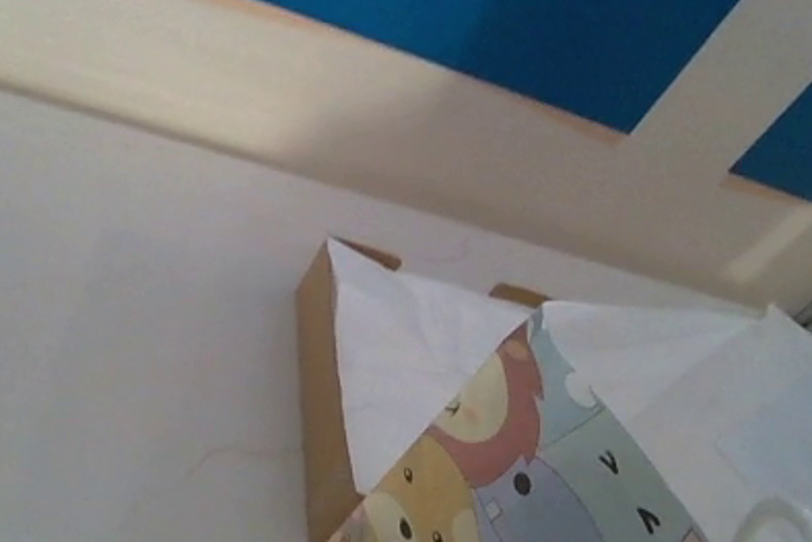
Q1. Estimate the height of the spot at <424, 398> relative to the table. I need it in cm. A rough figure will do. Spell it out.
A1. Five centimetres

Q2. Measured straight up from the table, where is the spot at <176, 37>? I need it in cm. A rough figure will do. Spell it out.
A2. Eight centimetres

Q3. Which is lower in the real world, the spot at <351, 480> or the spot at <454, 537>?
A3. The spot at <351, 480>

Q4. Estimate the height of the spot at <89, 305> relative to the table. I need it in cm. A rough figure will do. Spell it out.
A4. Zero centimetres

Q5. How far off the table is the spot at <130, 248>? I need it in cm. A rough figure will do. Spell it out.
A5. Zero centimetres

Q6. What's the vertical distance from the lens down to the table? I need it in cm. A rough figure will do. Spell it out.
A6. Thirty-seven centimetres

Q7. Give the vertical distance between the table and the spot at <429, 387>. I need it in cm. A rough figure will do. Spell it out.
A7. Five centimetres

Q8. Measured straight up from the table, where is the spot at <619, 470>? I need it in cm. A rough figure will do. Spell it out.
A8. Twenty-six centimetres

